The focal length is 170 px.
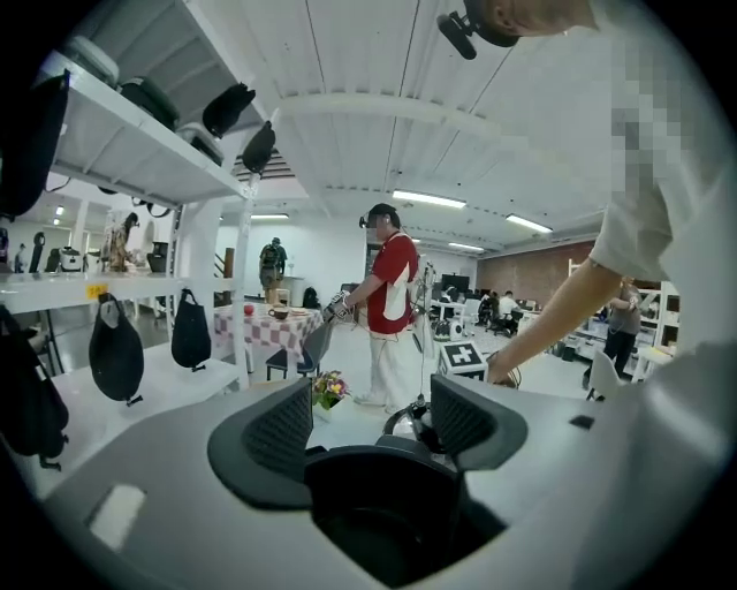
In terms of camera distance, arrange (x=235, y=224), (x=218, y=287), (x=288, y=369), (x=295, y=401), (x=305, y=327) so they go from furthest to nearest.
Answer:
1. (x=235, y=224)
2. (x=305, y=327)
3. (x=288, y=369)
4. (x=218, y=287)
5. (x=295, y=401)

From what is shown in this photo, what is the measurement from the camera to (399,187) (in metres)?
2.952

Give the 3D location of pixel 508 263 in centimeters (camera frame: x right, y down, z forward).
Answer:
(401.8, -85.9, 428.8)

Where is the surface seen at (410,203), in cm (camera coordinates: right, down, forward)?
(75.9, -171.3, 308.3)

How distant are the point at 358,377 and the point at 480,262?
5144 mm

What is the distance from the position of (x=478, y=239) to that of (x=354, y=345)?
469.5 cm

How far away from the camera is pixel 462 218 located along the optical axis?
3.769m

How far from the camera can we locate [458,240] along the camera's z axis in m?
4.611

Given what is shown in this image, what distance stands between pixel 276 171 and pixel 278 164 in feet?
0.863

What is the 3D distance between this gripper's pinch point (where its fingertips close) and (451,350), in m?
0.211

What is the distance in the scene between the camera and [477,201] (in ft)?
9.462

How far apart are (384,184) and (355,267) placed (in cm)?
206.8

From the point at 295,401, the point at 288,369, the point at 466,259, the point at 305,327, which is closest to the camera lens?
the point at 295,401

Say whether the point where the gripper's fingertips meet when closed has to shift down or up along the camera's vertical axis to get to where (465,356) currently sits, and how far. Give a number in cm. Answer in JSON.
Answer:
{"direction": "down", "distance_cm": 5.1}

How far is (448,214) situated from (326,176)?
281.9 cm

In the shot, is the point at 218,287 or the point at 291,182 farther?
the point at 291,182

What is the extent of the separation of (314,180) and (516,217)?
12.338 feet

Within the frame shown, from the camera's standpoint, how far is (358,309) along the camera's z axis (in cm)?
417.9

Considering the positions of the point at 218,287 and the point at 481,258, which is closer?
the point at 218,287

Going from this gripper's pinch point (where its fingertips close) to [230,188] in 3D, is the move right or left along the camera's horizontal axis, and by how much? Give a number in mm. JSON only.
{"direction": "left", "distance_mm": 593}

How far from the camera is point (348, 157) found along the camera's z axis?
87.69 inches

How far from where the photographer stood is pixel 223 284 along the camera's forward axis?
59.6 centimetres

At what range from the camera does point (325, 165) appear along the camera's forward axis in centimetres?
244.7

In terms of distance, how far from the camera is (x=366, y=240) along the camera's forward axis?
4.550 m

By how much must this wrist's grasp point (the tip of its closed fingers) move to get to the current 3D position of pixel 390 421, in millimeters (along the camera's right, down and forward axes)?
(39, 249, 244)

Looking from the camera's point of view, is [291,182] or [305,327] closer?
[305,327]

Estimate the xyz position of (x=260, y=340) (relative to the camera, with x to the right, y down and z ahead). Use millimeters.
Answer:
(-711, 310, 997)
